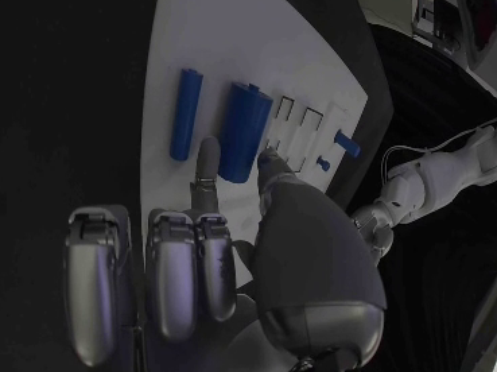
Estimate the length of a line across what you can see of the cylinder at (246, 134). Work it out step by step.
True span ≈ 3.0 cm
Endpoints: (221, 128), (260, 138)
Apparent span = √((260 − 221)² + (138 − 128)²) = 40 px
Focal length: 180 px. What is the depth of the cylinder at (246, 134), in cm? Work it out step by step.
Depth = focal length × true span / apparent span = 180 × 3.0 / 40 = 13.5 cm
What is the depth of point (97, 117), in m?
0.091
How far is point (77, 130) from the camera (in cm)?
8.6
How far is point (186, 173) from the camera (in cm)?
14.9
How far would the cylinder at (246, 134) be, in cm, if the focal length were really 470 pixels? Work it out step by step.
Depth = focal length × true span / apparent span = 470 × 3.0 / 40 = 35.2 cm
